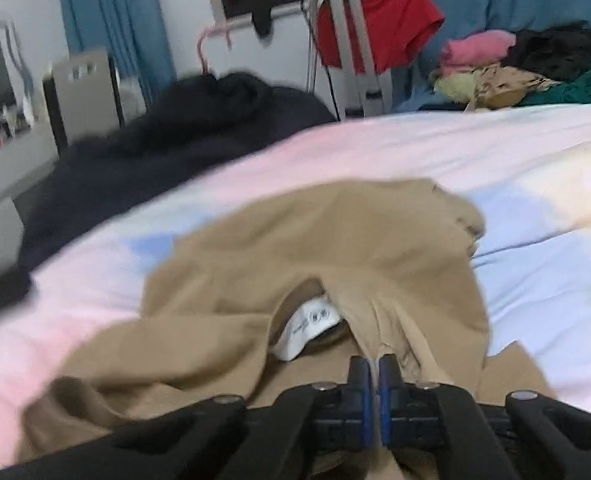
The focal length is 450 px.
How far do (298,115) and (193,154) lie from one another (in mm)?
161

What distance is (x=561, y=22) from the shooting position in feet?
3.666

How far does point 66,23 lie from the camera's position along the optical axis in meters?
1.720

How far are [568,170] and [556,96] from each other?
2.431ft

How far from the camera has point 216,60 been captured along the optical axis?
1.778 metres

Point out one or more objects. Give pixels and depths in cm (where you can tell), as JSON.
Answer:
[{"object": "tripod", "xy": [343, 23], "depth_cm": 100.6}, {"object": "red cloth", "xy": [391, 17], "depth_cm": 103.9}, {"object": "tan garment", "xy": [313, 258]}, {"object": "white label", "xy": [310, 328]}]

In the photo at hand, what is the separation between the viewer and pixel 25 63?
158.4cm

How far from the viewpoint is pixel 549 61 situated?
1025mm

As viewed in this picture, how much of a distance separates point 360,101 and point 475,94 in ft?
1.009

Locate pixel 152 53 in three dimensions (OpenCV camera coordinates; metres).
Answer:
(-0.657, -0.815, 1.801)

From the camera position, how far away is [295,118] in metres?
0.592

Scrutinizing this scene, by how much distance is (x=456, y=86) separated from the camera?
112.4 centimetres

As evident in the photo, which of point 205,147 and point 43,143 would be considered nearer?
point 205,147

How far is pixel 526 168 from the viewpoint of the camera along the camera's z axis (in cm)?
41.8

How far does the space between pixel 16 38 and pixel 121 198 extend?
1663mm

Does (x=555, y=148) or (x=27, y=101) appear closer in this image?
(x=555, y=148)

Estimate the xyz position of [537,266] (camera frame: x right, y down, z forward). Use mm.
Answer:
(183, 19, 307)

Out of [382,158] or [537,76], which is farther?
[537,76]
